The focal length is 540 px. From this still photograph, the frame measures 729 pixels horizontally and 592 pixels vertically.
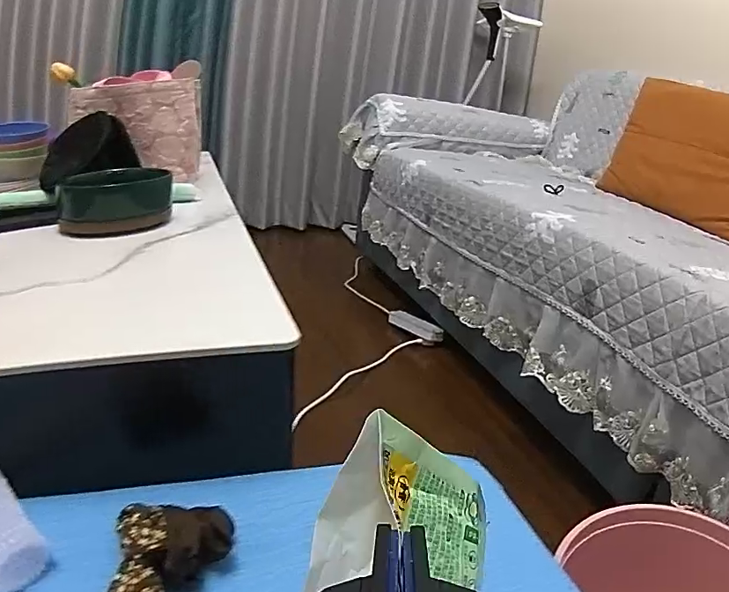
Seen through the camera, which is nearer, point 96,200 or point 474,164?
point 96,200

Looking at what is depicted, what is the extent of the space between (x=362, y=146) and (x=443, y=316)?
2.226 ft

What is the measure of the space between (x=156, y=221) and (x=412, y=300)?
1.04 m

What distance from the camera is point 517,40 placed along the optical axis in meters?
2.15

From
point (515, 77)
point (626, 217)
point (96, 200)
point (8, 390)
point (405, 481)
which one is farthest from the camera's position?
point (515, 77)

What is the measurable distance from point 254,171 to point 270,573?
1980mm

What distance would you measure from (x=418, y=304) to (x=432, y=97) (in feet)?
3.99

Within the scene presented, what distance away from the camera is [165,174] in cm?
58.7

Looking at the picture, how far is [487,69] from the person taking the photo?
6.790ft

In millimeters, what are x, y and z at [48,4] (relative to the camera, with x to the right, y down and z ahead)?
(-1168, -1152, 1564)

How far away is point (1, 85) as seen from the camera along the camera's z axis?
1.60 m

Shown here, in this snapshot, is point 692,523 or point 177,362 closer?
point 177,362

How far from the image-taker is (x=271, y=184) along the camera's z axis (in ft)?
7.05

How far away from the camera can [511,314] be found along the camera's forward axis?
3.207 feet

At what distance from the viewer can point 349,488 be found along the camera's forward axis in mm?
134

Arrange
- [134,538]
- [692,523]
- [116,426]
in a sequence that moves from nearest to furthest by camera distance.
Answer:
[134,538] < [116,426] < [692,523]

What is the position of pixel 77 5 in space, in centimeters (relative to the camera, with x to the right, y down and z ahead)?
(-106.3, -113.7, 161.0)

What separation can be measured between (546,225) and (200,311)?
685 mm

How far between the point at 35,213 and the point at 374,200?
1150mm

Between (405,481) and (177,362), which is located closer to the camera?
(405,481)

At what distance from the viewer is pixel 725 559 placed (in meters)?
0.36

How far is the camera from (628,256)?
72.1 cm

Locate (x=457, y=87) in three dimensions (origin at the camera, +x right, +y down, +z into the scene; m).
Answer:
(0.382, -0.921, 2.225)
